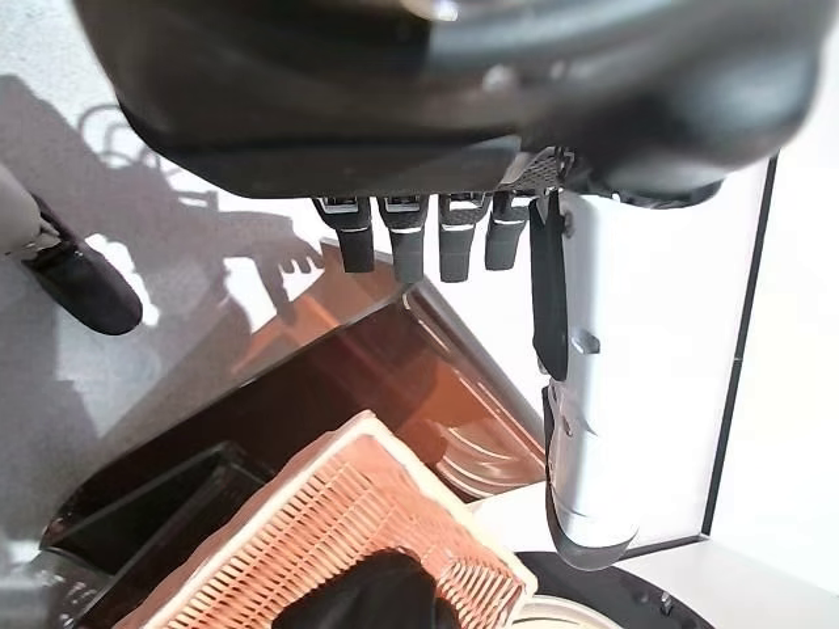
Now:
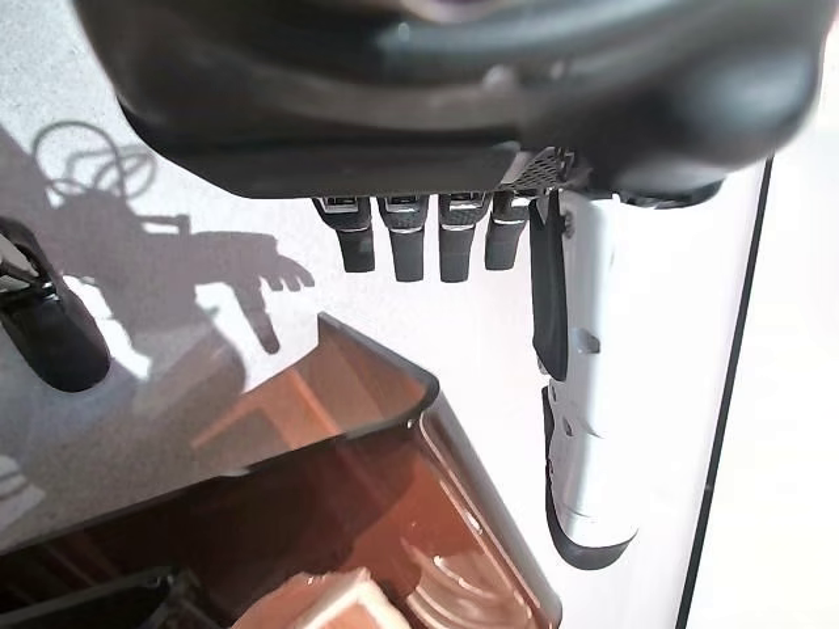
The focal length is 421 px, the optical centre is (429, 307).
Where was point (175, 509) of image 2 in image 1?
[221, 412]
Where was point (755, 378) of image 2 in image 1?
[780, 249]
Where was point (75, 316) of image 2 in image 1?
[102, 270]
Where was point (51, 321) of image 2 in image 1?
[82, 274]
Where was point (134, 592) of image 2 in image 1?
[197, 466]
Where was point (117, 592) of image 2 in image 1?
[184, 470]
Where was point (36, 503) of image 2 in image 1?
[110, 430]
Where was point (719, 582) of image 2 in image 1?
[748, 447]
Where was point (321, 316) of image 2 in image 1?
[325, 241]
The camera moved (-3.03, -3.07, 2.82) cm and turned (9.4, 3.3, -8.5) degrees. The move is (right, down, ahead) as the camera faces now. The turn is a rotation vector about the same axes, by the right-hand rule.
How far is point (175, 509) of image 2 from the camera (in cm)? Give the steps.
In image 1: (221, 412)
Lens distortion: small
Corrected for the turn = (221, 412) rotated by (-9.4, -3.3, 8.5) degrees = (158, 456)
Shift in y = 456 - 509 = -53 px
Pixels from centre = 456 - 307 = 149 px
Depth = (focal length × move down - pixels from centre × move ahead) / shift = (421 × (-3.07) - 149 × 2.82) / (-53) = (-1292.47 - 420.18) / (-53) = -1712.65 / (-53) = 32.3 cm
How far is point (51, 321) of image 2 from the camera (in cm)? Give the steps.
In image 1: (82, 274)
Lens distortion: small
Corrected for the turn = (82, 274) rotated by (-9.4, -3.3, 8.5) degrees = (47, 288)
Shift in y = 288 - 321 = -33 px
Pixels from centre = 288 - 307 = -19 px
Depth = (focal length × move down - pixels from centre × move ahead) / shift = (421 × (-3.07) - (-19) × 2.82) / (-33) = (-1292.47 - (-53.58)) / (-33) = -1238.89 / (-33) = 37.5 cm
